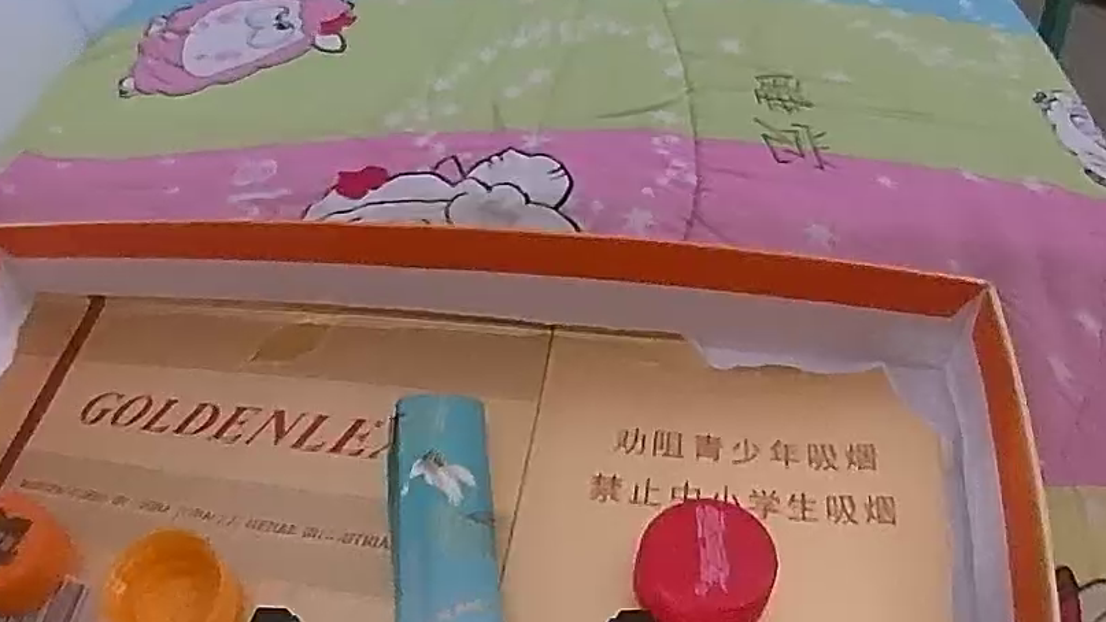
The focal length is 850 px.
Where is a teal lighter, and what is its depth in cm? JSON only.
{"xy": [448, 614], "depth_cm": 16.3}
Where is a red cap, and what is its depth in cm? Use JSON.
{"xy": [707, 565], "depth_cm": 16.4}
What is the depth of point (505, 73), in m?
0.314
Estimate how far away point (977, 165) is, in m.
0.256
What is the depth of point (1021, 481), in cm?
15.0
